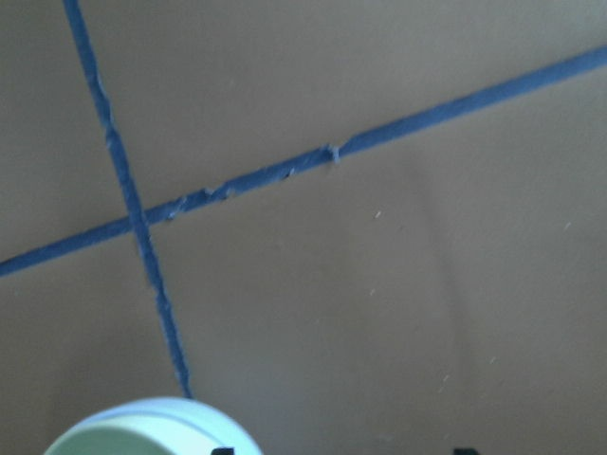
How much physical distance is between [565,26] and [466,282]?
146 millimetres

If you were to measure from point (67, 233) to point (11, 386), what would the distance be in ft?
0.358

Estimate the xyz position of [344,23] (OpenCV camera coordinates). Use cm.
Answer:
(2.3, -11.4, 24.7)

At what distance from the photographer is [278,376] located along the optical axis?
25.9cm

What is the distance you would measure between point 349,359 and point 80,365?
17.1 centimetres

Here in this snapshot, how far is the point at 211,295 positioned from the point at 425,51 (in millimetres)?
186

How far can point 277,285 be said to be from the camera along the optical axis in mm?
258

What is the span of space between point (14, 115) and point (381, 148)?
233 millimetres

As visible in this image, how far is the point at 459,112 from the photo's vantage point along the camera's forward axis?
0.240 metres

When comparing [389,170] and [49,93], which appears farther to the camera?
[49,93]

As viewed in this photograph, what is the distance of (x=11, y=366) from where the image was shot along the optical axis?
28.6cm

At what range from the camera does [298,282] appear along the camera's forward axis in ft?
0.840

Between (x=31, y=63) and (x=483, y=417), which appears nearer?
(x=483, y=417)

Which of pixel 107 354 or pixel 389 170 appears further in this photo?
pixel 107 354

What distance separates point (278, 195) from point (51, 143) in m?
0.150

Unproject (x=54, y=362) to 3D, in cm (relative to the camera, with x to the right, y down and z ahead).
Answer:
(-16.1, 8.8, 28.2)

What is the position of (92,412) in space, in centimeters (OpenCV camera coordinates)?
(-13.5, 11.9, 27.8)

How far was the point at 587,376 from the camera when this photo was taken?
235mm

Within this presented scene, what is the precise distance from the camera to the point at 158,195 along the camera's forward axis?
268 mm

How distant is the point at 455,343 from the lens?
244mm

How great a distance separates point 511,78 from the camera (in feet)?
0.771
